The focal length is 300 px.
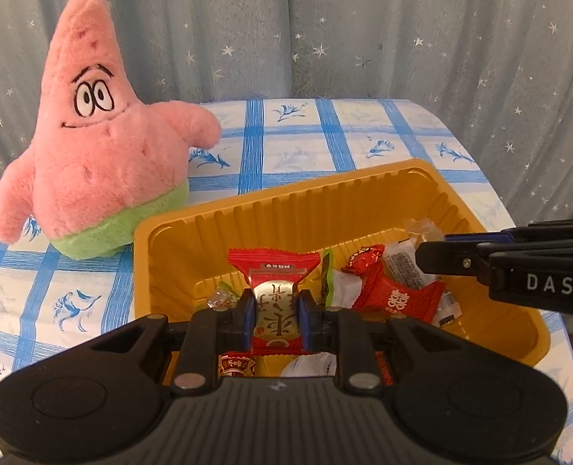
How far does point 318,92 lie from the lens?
558 millimetres

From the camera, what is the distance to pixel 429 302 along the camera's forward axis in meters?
0.20

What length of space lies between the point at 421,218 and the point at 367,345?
0.23 meters

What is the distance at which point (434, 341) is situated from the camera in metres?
0.08

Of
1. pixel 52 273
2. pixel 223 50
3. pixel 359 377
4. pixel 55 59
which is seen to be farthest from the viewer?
pixel 223 50

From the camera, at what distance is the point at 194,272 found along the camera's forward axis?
9.87 inches

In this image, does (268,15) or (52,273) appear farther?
(268,15)

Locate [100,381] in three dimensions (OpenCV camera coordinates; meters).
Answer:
(-0.043, 0.035, 0.053)

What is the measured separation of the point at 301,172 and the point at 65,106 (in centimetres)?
26.8

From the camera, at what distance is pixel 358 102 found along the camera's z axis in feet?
1.57

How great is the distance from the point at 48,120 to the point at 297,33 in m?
0.45

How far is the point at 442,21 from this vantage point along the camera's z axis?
390 mm

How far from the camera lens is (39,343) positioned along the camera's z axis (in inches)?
8.09

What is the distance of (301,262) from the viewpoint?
159 mm

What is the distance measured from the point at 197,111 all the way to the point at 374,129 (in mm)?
269

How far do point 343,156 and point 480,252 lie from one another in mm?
271

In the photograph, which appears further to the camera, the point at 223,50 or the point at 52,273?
the point at 223,50

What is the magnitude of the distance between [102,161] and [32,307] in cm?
19.5

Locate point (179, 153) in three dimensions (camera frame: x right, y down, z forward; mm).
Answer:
(-99, -73, 256)

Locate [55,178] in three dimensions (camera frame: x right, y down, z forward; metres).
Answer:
(-0.179, -0.041, 0.178)

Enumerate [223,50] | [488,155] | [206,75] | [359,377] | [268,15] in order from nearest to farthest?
[359,377] → [268,15] → [223,50] → [206,75] → [488,155]

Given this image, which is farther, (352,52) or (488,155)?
(488,155)

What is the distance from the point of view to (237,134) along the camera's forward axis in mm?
410
